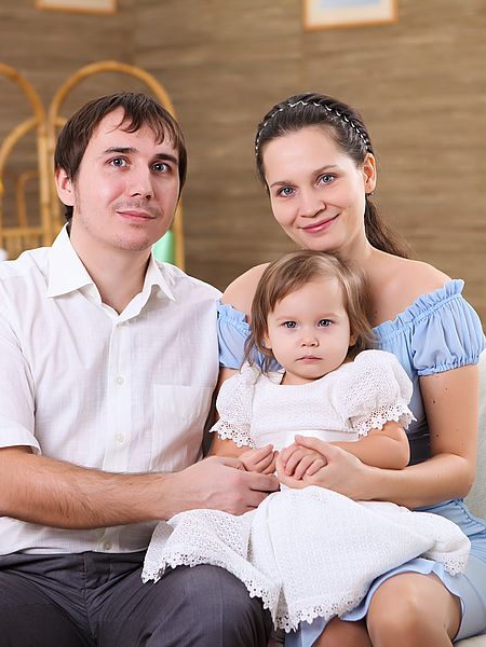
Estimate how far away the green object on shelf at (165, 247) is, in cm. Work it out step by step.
Edges: (171, 230), (171, 264)
Real size ≈ 17.3 cm
Apparent size = 264 - 230 = 34 px
Focal length ≈ 1120 px
Depth = focal length * real size / apparent size = 1120 * 17.3 / 34 = 569.9 cm
